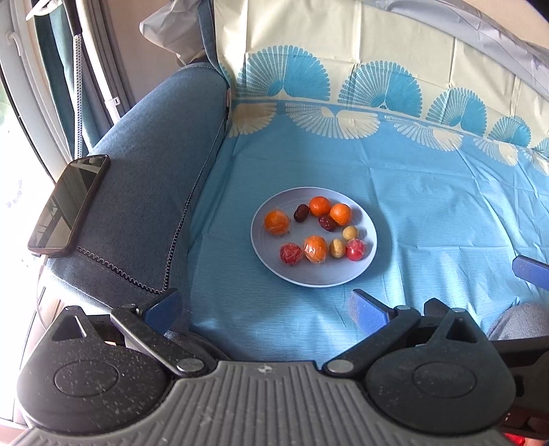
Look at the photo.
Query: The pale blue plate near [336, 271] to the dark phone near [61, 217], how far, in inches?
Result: 14.5 in.
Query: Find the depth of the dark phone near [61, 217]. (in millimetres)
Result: 224 mm.
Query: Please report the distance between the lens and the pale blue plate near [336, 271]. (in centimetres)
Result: 35.4 cm.
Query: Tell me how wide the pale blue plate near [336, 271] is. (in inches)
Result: 7.6 in.
